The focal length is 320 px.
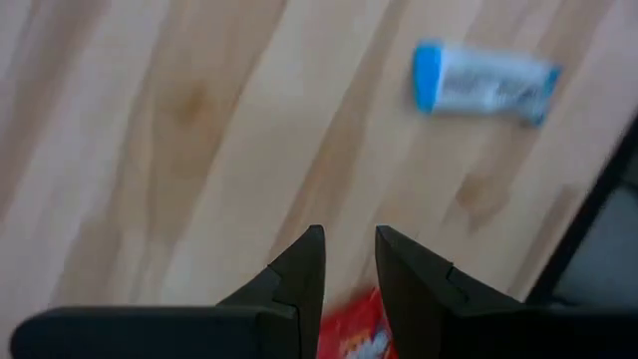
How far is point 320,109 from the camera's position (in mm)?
163

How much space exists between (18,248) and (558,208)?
312 mm

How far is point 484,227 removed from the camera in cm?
21.0

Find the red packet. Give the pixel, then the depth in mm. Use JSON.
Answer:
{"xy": [361, 337], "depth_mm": 196}

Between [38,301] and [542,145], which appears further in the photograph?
[542,145]

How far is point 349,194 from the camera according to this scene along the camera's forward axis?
17.9cm

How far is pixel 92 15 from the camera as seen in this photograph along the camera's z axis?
0.130 m

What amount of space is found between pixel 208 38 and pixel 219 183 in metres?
0.067

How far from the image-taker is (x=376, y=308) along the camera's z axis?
19.5 centimetres

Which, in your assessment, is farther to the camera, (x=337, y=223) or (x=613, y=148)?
(x=613, y=148)

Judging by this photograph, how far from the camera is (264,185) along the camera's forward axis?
16.6 cm

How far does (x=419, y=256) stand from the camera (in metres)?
0.080

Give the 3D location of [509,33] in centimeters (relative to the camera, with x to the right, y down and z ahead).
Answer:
(10.5, -8.3, 17.8)

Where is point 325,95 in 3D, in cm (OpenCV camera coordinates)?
(0.2, -4.4, 16.2)

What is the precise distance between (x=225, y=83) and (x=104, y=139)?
5.9 centimetres

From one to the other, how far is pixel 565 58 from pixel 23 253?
306mm

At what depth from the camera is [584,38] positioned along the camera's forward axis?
0.191 meters
